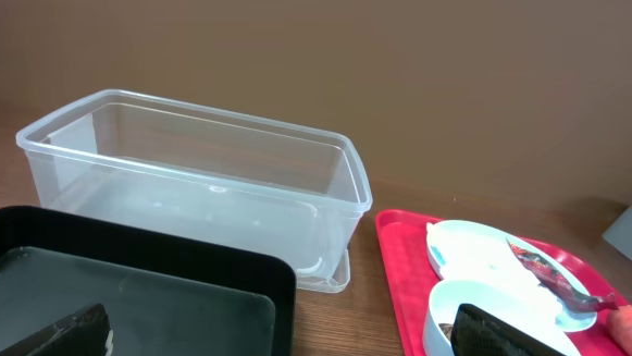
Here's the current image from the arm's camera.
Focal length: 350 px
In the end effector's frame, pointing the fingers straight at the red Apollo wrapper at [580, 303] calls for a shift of 31.4 cm right and 19.2 cm down.
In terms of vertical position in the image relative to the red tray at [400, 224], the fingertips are further down.
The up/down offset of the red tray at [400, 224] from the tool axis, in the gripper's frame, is 17.9 cm down.
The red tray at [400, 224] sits 42.9 cm from the gripper's fingertips.
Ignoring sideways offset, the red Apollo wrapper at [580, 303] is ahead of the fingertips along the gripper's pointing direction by 21.4 cm.
